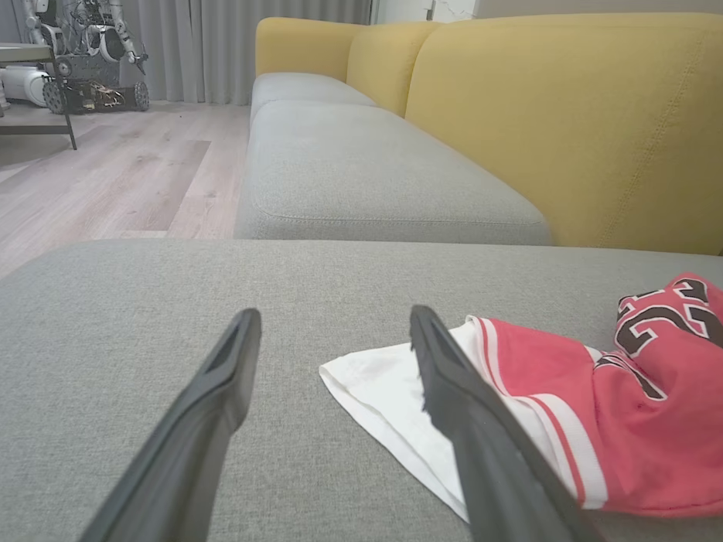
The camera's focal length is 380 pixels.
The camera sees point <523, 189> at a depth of 3 ft.
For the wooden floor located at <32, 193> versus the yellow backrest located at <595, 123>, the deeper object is the wooden floor.
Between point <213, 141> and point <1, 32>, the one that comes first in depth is point <213, 141>.
